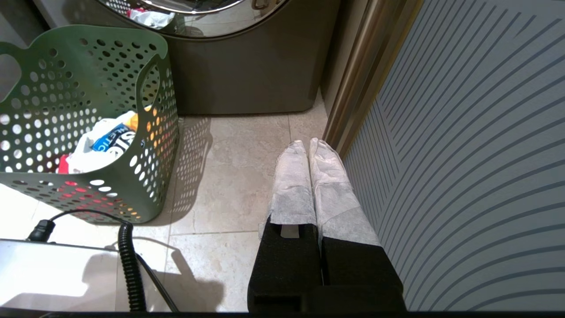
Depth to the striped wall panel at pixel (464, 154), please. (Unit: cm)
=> Approximately 23.7 centimetres
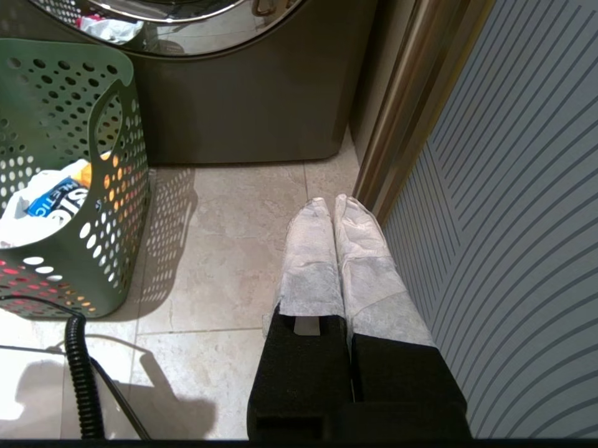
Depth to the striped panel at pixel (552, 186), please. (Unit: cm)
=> Approximately 23.6 centimetres
